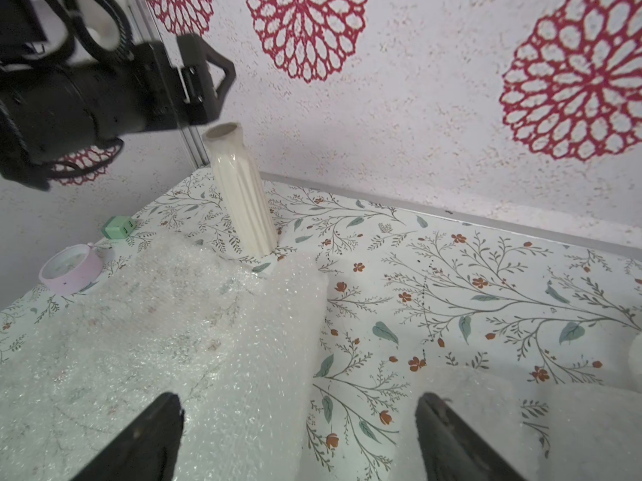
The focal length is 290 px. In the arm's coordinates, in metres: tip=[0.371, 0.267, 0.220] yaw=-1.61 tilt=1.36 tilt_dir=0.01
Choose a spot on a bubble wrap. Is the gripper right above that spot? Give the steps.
Bubble wrap: at (186, 326)
Where the gripper would land: below the image
Offset right in the image ~ -0.198 m
Offset up in the image ~ 0.195 m
Image right, in the arm's axes = (cos(yaw), sin(yaw)) = (cos(-1.61), sin(-1.61)) = (-0.039, -0.999)
Image up, in the arm's axes = (-sin(yaw), cos(yaw)) = (0.999, -0.039)
Move = offset right * image right + offset up * image up = -0.198 * (-0.039, -0.999) + 0.195 * (0.999, -0.039) = (0.203, 0.190) m
Target = tip + move = (0.371, 0.267) + (0.203, 0.190) = (0.574, 0.457) m
Length of the move = sqrt(0.203**2 + 0.190**2) = 0.278 m
Lined up (within 0.02 m)? 0.278 >= 0.02, so no
